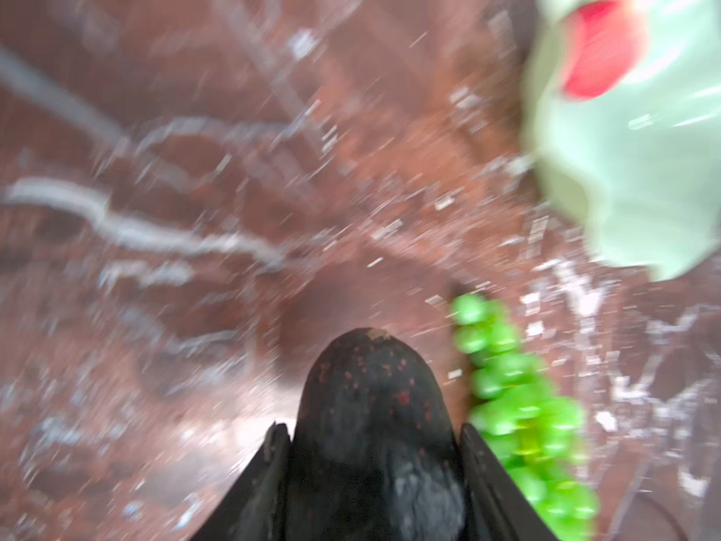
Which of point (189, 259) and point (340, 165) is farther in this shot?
point (340, 165)

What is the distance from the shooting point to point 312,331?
0.595ft

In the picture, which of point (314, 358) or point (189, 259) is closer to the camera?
point (189, 259)

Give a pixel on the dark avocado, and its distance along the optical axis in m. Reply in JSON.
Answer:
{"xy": [369, 402], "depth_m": 0.077}

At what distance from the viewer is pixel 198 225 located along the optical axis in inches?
6.31

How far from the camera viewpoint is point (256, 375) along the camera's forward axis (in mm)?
172

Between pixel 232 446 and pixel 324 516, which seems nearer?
pixel 324 516

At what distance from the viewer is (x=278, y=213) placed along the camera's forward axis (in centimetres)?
17.3

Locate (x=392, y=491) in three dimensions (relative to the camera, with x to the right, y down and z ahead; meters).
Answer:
(0.007, 0.045, 0.066)

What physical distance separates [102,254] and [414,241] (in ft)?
0.547

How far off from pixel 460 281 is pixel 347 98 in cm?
13.6

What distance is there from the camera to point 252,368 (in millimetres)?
171

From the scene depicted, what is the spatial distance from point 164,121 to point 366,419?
0.162 metres

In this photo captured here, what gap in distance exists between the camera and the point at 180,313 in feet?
0.520

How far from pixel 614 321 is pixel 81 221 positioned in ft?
1.319

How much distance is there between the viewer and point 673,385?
0.320 metres

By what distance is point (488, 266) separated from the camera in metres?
0.225

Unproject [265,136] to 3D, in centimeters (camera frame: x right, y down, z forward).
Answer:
(-5.2, -6.9, 17.0)
